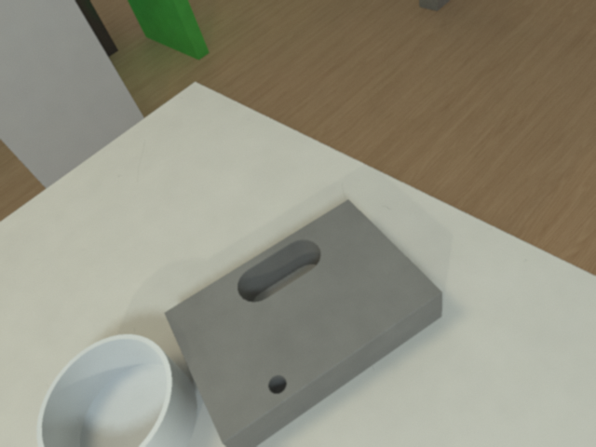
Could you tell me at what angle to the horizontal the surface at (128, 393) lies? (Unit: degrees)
0 deg
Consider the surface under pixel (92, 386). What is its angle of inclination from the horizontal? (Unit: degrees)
88 deg
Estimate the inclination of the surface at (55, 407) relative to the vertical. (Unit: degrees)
1 deg
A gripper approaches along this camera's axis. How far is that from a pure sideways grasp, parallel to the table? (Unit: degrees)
49 deg
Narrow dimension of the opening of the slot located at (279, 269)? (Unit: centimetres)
4 cm
